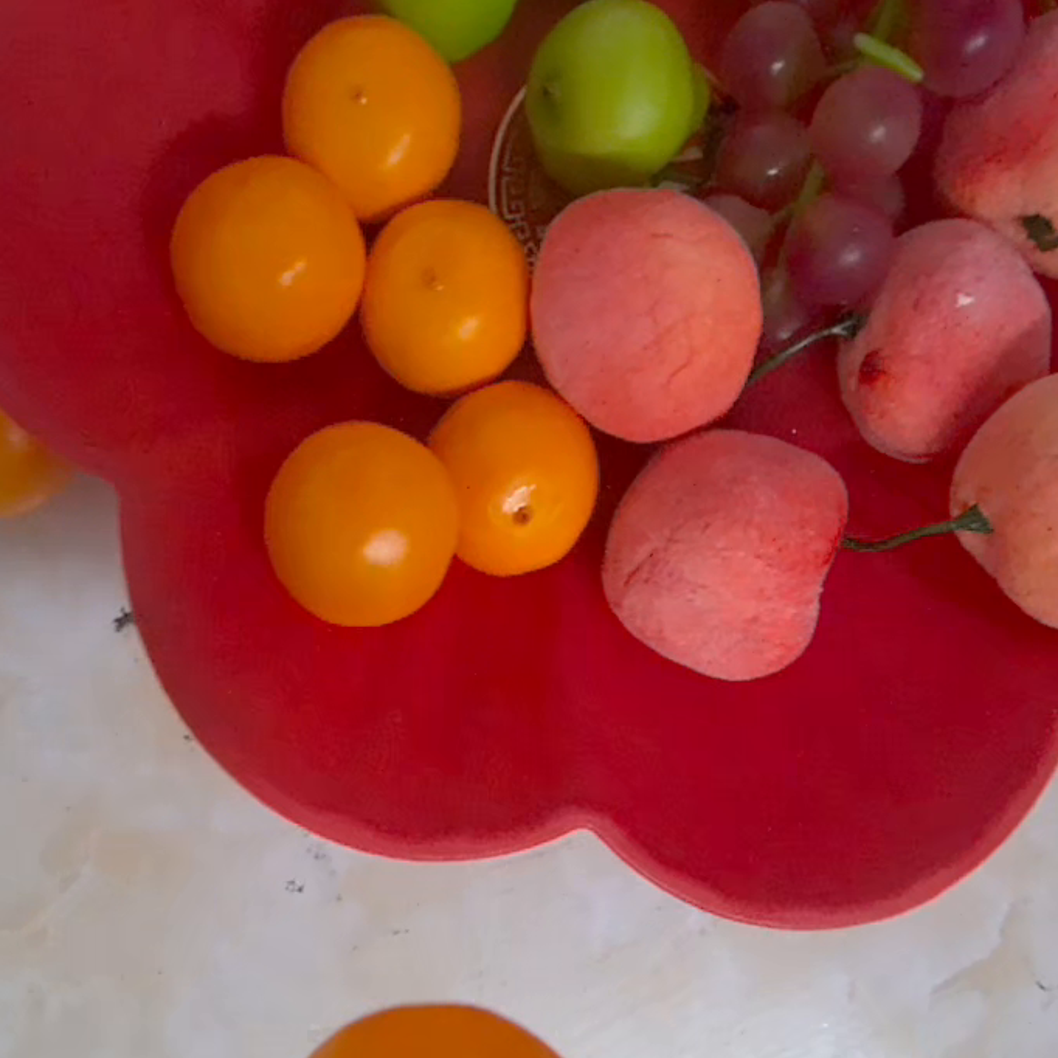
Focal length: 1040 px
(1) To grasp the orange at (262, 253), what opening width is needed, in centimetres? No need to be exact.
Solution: 3
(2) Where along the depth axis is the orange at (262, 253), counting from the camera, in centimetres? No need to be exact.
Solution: 17
